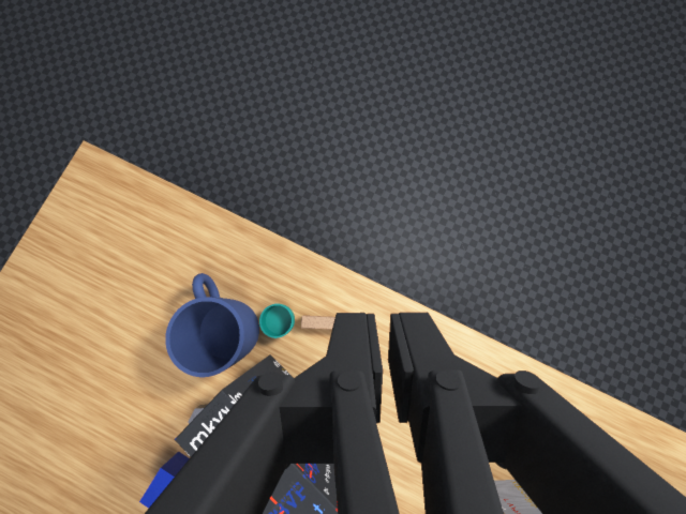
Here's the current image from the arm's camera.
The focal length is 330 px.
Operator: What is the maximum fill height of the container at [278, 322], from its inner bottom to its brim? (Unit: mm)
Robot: 17
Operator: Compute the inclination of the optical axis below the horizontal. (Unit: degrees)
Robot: 82
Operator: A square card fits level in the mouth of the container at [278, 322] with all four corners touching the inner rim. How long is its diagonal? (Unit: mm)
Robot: 32
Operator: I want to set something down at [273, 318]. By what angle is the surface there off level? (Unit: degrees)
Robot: 1
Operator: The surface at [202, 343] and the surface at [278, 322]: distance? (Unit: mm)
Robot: 87
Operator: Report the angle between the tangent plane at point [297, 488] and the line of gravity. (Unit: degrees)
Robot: 90
